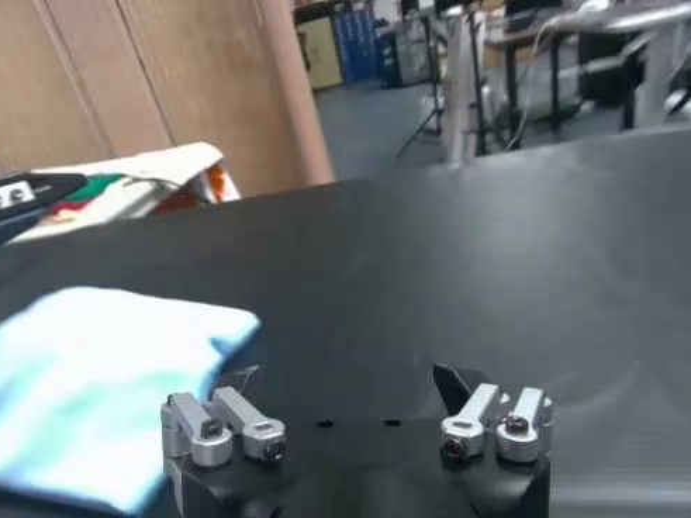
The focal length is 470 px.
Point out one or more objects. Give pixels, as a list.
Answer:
- T-shirt (72, 394)

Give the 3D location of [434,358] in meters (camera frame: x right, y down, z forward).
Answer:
(0.059, 0.067, 0.314)

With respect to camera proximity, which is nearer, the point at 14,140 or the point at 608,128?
the point at 14,140

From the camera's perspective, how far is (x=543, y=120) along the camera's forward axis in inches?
133.62

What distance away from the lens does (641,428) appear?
0.771ft

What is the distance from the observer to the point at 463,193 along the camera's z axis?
53.6 centimetres

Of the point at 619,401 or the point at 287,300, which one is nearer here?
the point at 619,401

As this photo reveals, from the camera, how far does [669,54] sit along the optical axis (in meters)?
1.423

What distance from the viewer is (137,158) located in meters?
1.168

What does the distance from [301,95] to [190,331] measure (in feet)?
4.538

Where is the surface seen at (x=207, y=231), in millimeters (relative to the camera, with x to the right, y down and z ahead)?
(-189, -37, 624)

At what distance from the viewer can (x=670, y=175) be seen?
0.460 meters

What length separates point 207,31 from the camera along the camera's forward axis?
1.771 m

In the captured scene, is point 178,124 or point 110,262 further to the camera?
point 178,124

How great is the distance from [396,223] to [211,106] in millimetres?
1607

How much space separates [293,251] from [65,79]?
6.785 ft

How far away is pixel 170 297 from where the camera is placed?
18.97 inches

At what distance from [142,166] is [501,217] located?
3.016ft
